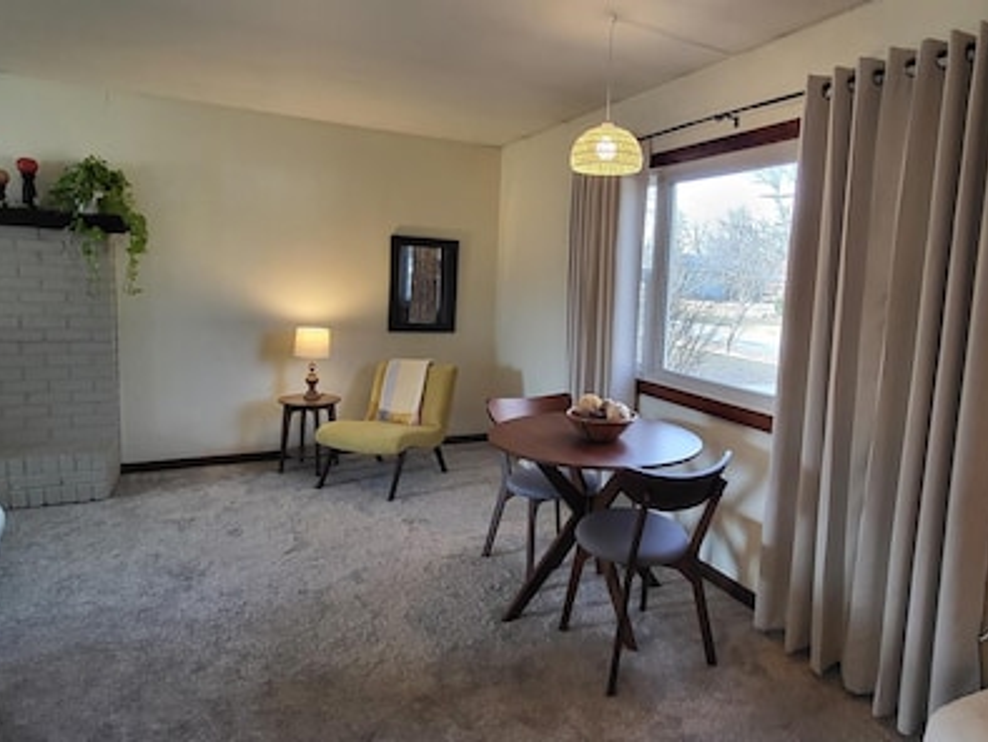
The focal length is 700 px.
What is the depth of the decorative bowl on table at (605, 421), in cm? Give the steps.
Opposite edges: (566, 415), (635, 415)
Actual size ~ 26.4 cm
Size in pixels = 635 - 566 = 69 px
Depth = focal length * actual size / size in pixels = 700 * 26.4 / 69 = 267.8 cm
